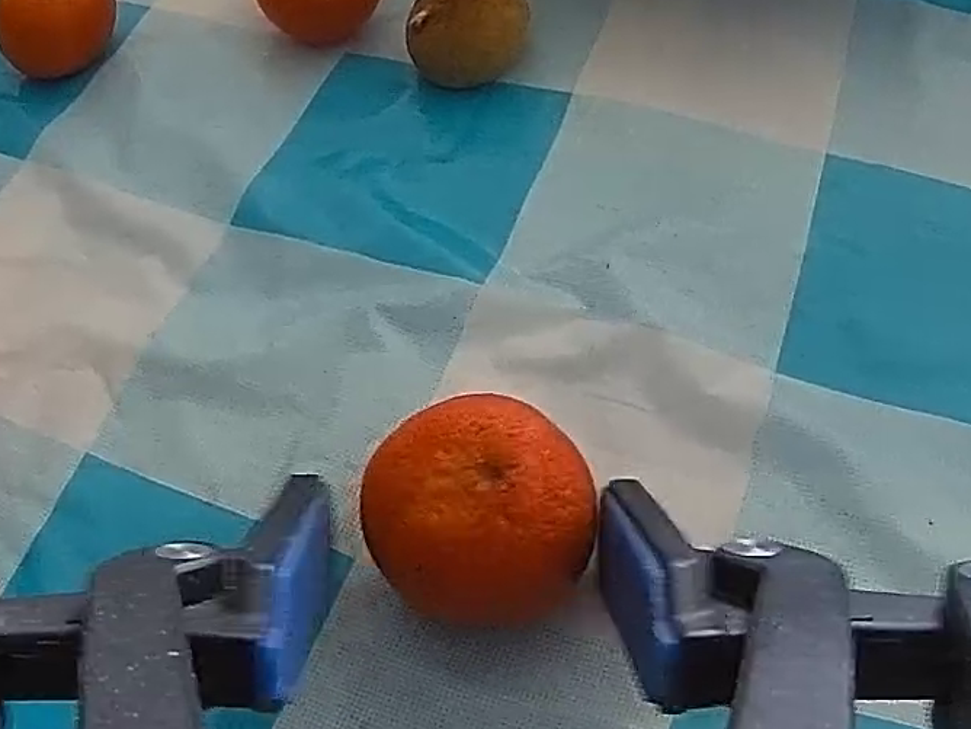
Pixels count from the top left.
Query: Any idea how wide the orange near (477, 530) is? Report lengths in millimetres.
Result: Approx. 30 millimetres
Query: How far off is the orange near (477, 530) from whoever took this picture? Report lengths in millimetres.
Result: Approx. 125 millimetres
